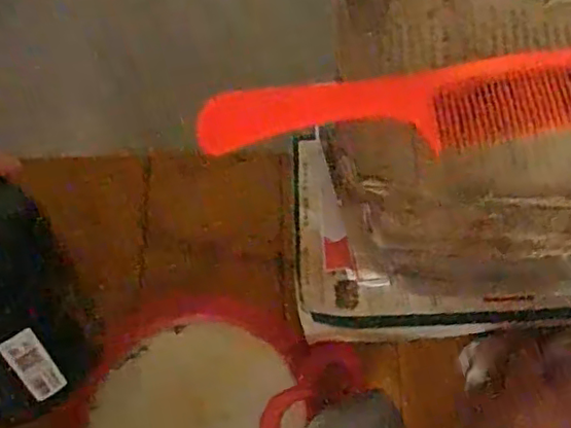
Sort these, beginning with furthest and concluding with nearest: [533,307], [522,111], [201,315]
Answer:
[201,315] → [533,307] → [522,111]

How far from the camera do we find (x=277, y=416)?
0.438 meters

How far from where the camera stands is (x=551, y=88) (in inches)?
12.11

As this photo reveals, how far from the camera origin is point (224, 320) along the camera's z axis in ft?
1.591

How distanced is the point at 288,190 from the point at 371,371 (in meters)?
0.154

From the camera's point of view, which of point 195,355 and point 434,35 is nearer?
point 434,35

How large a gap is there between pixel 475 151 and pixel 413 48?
0.066m

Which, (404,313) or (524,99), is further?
(404,313)

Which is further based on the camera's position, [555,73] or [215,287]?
[215,287]

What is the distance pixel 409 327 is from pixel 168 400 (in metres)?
0.194

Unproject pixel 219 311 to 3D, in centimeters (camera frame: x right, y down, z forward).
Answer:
(-5.1, 7.8, 48.6)

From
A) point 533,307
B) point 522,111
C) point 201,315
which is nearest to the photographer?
point 522,111

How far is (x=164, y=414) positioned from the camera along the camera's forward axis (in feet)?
1.533

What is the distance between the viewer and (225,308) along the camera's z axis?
0.486 meters

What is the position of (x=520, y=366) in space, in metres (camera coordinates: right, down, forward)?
(0.184, 0.120, 0.452)

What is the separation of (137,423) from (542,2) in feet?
1.297

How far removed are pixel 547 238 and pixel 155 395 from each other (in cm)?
31.3

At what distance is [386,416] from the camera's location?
0.447 metres

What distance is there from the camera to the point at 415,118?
0.306m

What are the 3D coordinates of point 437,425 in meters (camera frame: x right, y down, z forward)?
(0.116, 0.162, 0.444)

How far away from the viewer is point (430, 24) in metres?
0.329

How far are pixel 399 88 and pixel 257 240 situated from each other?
8.20 inches

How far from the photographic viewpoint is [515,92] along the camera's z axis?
1.013 ft
